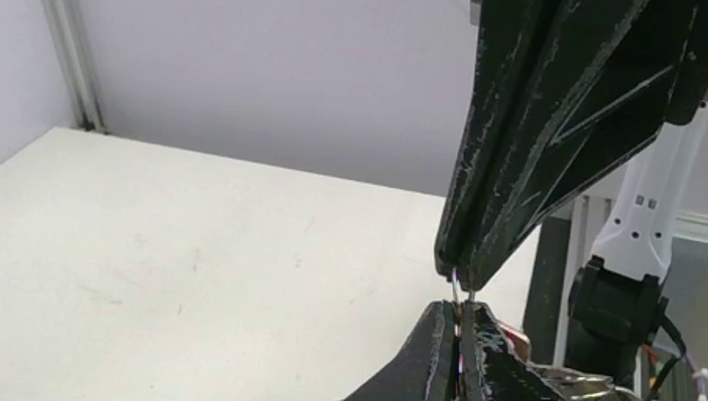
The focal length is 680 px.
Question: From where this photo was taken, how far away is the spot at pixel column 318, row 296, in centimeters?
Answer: That's 73.5 centimeters.

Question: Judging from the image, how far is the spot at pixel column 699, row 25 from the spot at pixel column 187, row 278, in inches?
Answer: Around 26.5 inches.

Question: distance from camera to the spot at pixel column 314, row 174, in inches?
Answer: It's about 39.4 inches away.

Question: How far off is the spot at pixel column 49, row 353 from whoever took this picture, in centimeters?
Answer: Looks like 68.7 centimeters.

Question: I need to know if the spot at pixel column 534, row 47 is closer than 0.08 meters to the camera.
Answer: No

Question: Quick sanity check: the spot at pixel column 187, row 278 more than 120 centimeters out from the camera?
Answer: No

